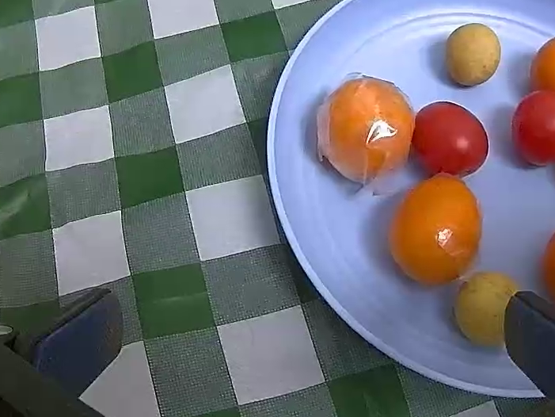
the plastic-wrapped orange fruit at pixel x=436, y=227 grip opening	1.3 inches
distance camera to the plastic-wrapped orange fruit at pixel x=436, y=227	7.9 inches
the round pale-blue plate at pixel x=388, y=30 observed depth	10.4 inches
